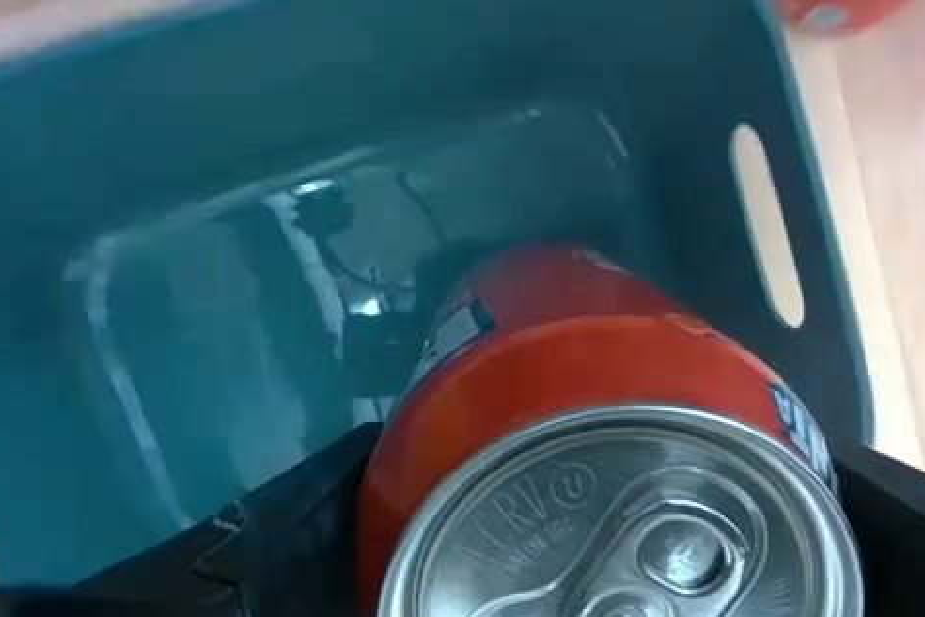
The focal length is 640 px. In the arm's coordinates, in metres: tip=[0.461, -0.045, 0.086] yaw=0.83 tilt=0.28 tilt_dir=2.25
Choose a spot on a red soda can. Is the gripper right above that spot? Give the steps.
Red soda can: pixel (580, 487)
Going straight down, the gripper lands at: (601, 458)
Gap right in the image: about -0.008 m
Gap up in the image: about 0.009 m (measured parallel to the ground, though from here the point appears below the landing spot)
Image right, in the arm's axes = (cos(yaw), sin(yaw)) = (cos(0.83), sin(0.83)) = (0.675, 0.738)
Image up, in the arm's axes = (-sin(yaw), cos(yaw)) = (-0.738, 0.675)
Move = gap right * image right + gap up * image up = -0.008 * (0.675, 0.738) + 0.009 * (-0.738, 0.675) = (-0.012, 0.000) m
Goal = tip + move = (0.461, -0.045) + (-0.012, 0.000) = (0.449, -0.045) m
Distance to move = sqrt((-0.012)^2 + 0.000^2) = 0.012 m
Lined up (within 0.02 m)? 0.012 < 0.02, so yes
